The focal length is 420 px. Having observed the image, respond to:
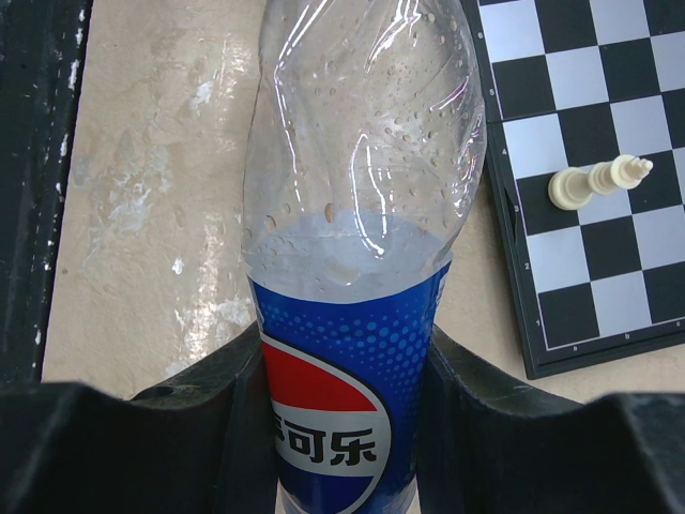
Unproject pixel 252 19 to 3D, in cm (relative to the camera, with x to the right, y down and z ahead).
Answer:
(-6.2, -15.3, 26.1)

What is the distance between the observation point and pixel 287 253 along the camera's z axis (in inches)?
3.28

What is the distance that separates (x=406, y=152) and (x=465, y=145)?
0.018 metres

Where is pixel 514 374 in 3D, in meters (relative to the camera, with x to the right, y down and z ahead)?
(0.107, 0.072, 0.275)

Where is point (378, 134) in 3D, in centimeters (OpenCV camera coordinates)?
(0.5, -2.5, 8.1)

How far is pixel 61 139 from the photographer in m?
0.248

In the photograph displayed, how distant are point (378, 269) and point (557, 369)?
219 millimetres

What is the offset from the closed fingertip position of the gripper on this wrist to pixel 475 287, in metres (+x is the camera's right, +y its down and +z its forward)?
(0.082, -0.002, 0.123)

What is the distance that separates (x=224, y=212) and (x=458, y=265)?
0.151m

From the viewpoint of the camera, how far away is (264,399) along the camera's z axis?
0.111 feet

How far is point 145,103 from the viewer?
0.256 meters

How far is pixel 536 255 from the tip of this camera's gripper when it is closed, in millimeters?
158

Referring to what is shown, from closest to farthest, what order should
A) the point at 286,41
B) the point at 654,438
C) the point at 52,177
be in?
the point at 654,438, the point at 286,41, the point at 52,177

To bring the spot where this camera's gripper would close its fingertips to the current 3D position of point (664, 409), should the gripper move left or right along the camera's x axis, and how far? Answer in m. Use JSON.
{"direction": "right", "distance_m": 0.027}

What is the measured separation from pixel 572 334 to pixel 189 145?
0.861 ft

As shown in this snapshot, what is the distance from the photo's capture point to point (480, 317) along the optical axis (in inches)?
10.74

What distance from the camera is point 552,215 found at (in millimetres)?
256

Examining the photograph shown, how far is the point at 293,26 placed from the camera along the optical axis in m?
0.078

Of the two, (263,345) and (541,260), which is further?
(541,260)

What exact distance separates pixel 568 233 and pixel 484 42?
0.128 metres

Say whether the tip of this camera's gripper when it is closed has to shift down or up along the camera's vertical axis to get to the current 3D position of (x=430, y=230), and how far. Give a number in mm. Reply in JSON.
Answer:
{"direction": "up", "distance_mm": 25}

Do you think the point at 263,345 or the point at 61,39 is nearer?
the point at 263,345

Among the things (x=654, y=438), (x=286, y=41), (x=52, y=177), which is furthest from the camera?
(x=52, y=177)

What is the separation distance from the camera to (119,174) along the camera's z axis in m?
0.254

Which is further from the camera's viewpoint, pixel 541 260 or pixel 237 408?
pixel 541 260

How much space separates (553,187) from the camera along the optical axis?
0.250 metres

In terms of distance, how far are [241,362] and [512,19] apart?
0.267 meters
